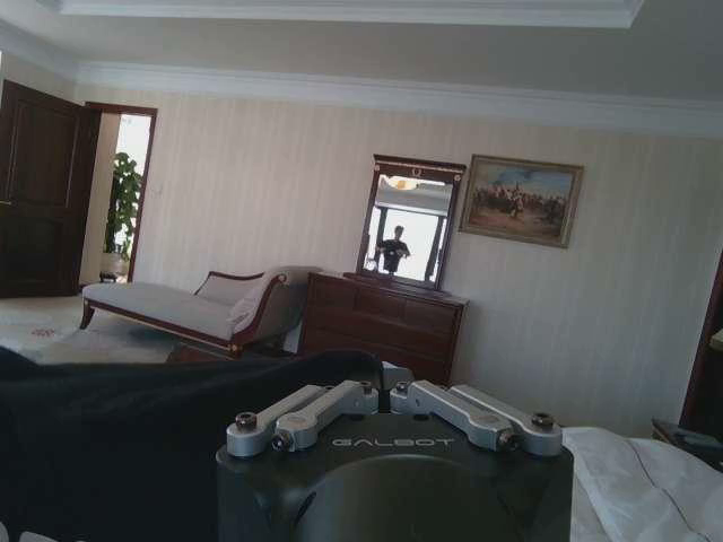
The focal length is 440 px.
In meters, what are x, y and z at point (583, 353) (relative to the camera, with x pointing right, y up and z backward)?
(1.634, -0.567, -3.148)

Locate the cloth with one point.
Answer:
(137,442)

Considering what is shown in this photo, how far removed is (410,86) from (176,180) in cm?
233.1

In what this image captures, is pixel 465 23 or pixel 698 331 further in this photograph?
pixel 698 331

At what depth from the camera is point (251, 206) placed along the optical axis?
12.984ft

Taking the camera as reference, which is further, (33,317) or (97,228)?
(97,228)

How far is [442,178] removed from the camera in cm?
339.0

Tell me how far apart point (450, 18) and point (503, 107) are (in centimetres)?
104.0

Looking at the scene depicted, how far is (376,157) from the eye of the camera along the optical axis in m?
3.505

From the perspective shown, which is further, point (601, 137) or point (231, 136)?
point (231, 136)

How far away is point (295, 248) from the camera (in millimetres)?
3836

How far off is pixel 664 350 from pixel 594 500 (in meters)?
2.405

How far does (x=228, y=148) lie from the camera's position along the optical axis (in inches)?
158.09

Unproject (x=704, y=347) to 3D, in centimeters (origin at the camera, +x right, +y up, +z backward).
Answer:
(223.1, -46.2, -279.7)

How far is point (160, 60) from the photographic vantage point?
13.071 ft

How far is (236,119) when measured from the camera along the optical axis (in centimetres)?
398.7

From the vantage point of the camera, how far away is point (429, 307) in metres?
3.009

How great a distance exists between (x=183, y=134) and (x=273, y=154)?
99.2 cm
